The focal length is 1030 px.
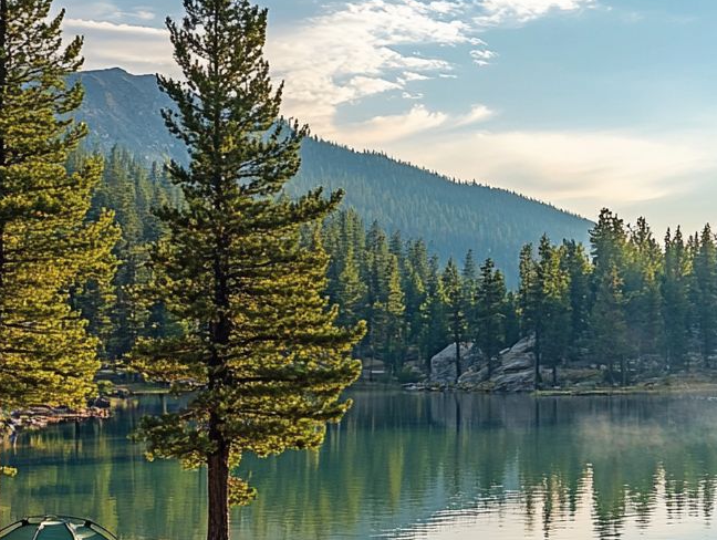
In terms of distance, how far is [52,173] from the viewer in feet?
82.3

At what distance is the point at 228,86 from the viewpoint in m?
24.8

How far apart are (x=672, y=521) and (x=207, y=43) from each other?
912 inches

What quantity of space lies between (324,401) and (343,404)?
37.8 inches

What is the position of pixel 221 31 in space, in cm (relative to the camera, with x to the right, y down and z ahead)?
(-315, -558, 2496)

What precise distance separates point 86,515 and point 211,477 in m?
14.8

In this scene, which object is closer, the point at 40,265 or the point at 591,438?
the point at 40,265

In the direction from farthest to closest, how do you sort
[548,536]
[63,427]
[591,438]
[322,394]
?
[63,427] → [591,438] → [548,536] → [322,394]

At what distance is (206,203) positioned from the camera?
2507cm

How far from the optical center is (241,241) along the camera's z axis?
24677 mm

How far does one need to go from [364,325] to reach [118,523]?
53.1 feet

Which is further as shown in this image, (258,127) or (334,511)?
(334,511)

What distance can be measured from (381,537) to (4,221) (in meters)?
16.6

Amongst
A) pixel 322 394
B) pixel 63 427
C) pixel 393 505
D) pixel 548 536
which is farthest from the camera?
pixel 63 427

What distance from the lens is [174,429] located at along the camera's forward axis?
24.4m

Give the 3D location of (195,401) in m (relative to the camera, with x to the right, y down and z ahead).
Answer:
(-3.69, 3.01, 24.07)

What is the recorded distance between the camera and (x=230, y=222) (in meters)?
24.5

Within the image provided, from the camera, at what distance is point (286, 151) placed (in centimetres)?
2469

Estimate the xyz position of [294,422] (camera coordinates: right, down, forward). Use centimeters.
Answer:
(-144, 351, 2394)

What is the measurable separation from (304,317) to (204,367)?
2590mm

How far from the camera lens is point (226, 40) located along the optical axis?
24956 millimetres

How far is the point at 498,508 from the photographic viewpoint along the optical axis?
39.9 metres

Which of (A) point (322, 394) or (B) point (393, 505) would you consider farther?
(B) point (393, 505)
